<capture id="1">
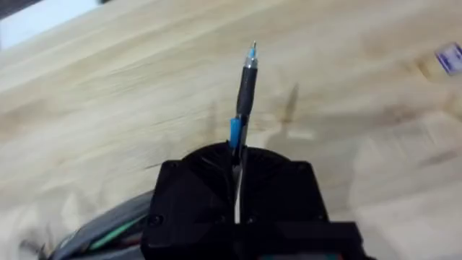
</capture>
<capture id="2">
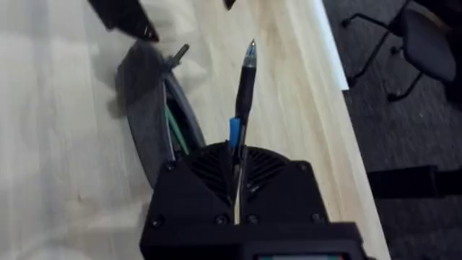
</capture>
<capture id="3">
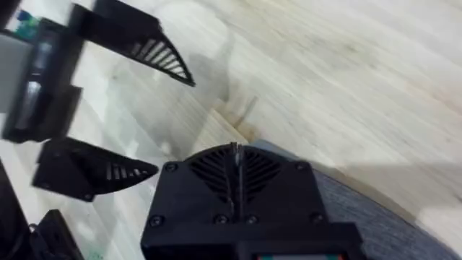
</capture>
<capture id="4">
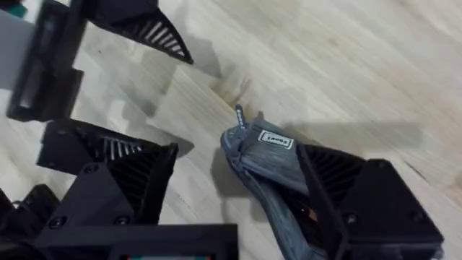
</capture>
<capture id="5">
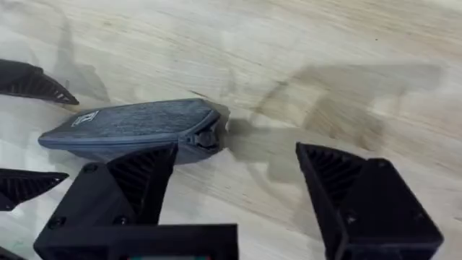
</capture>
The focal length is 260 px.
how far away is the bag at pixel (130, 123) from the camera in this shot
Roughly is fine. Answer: 0.33 metres.
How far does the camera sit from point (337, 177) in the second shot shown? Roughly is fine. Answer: 0.53 metres.
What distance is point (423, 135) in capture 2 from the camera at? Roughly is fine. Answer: 2.17 metres.
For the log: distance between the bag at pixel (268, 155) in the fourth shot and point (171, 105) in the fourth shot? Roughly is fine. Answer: 0.18 metres.
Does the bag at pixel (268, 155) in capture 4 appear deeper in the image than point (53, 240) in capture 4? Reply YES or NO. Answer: YES.
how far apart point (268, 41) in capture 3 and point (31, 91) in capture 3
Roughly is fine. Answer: 0.24 metres.
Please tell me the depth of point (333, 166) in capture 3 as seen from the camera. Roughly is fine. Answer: 0.27 metres.
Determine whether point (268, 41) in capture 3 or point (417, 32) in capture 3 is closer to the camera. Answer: Point (417, 32) in capture 3.
